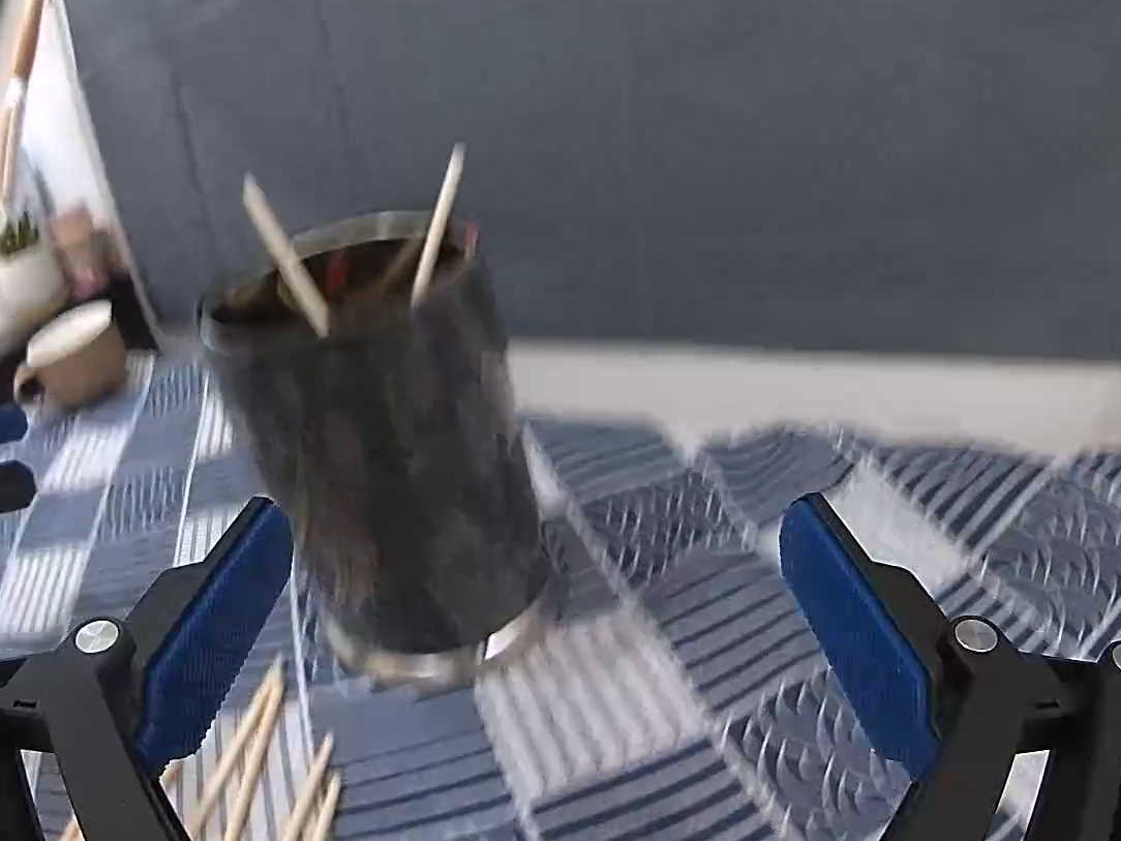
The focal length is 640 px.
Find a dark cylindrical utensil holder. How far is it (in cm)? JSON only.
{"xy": [383, 430], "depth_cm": 18.5}
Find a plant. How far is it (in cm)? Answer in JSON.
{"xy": [21, 234], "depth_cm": 54.8}
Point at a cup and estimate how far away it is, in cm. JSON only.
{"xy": [72, 364], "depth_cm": 47.1}
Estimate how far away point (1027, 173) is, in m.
0.274
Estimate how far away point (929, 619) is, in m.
0.066
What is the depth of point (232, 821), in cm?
17.1
